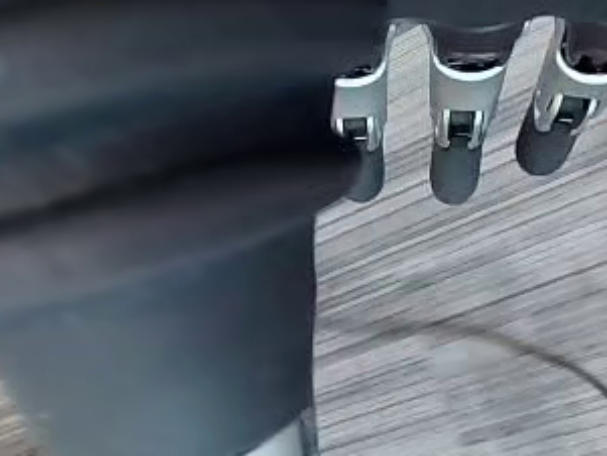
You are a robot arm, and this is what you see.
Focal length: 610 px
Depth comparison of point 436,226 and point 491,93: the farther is point 436,226.
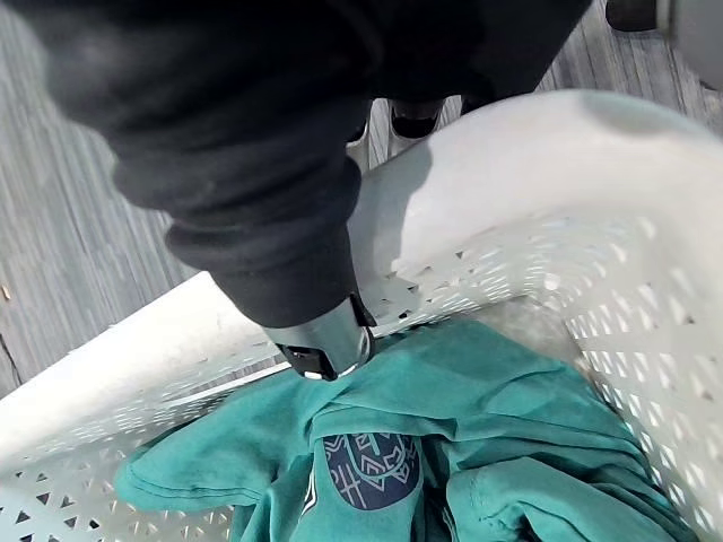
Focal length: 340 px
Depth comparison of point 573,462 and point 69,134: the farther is point 69,134.
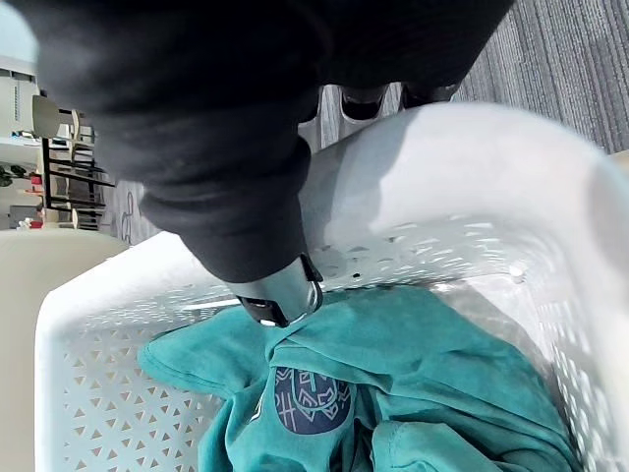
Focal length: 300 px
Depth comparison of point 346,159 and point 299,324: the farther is point 299,324.
